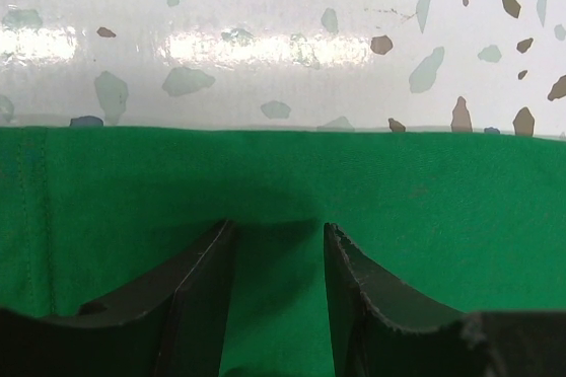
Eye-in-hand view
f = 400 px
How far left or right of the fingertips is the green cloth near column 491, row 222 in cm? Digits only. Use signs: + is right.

10.1

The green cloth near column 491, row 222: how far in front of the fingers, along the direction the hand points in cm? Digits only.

2.5

